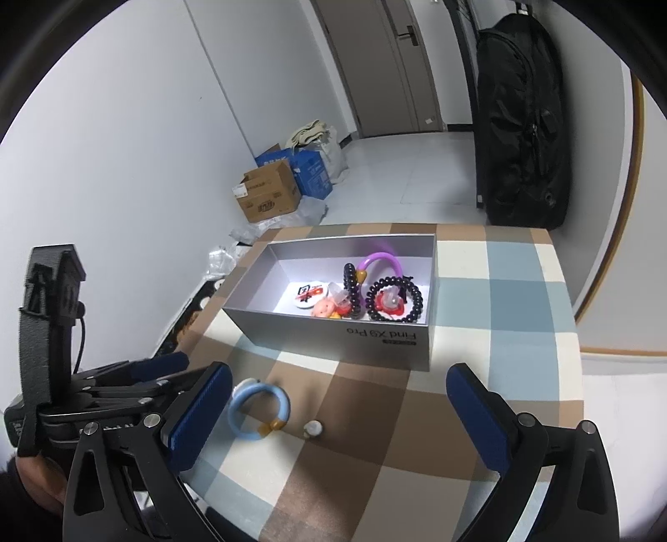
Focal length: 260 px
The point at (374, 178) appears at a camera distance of 146.9 cm.
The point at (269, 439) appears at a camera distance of 18.1 cm.
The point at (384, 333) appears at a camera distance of 16.4 cm.
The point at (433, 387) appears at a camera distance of 17.7 cm.
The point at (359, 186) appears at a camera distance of 142.9 cm.
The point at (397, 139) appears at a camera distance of 198.0 cm.
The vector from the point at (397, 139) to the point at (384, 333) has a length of 233.0 cm.
